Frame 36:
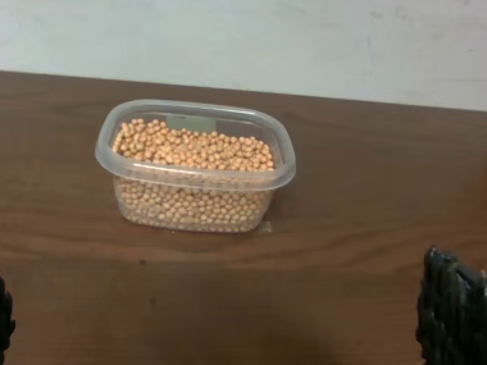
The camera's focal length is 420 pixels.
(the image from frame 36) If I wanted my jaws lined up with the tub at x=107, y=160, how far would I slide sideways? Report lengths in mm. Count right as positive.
-74
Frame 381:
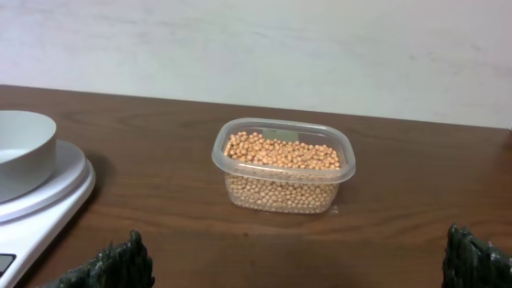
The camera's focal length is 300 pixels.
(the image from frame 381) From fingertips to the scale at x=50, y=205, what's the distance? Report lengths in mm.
299
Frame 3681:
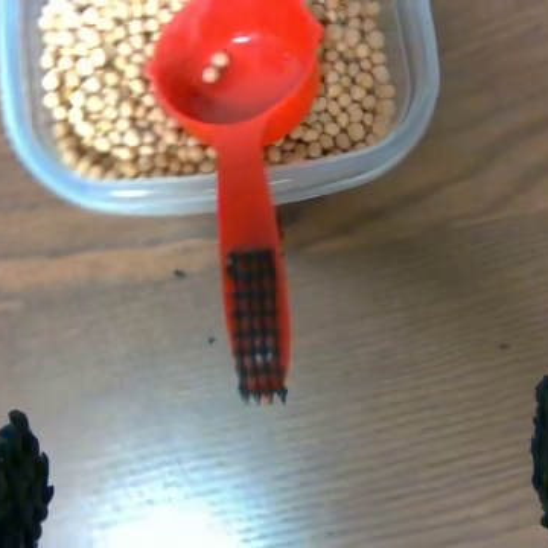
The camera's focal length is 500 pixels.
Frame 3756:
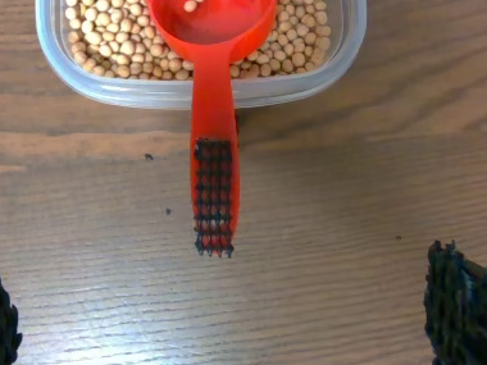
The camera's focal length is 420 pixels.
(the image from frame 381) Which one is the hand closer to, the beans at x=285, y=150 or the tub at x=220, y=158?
tub
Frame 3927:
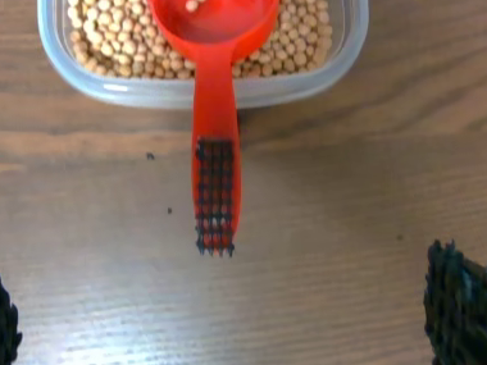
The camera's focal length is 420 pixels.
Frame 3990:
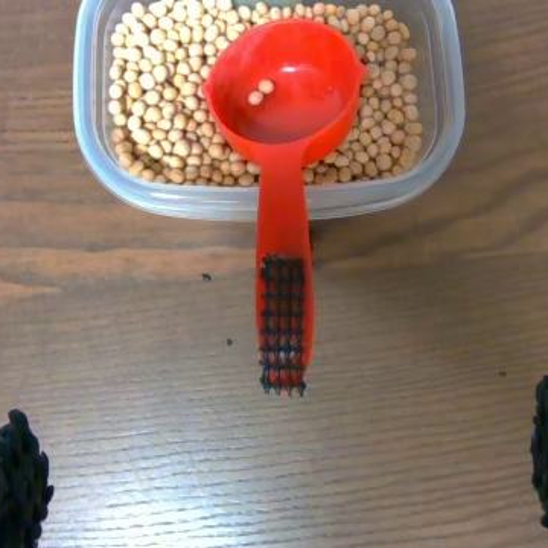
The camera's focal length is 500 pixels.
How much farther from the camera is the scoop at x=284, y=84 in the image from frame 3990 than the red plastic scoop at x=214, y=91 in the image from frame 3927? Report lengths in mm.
45
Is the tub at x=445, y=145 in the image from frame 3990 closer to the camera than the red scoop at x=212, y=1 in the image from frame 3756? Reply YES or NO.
YES
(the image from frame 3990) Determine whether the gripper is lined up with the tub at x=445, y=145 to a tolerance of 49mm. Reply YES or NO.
NO
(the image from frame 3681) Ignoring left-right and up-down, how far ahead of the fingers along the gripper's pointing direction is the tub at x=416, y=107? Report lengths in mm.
118
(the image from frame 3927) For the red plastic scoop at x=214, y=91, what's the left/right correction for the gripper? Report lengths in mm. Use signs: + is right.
+4
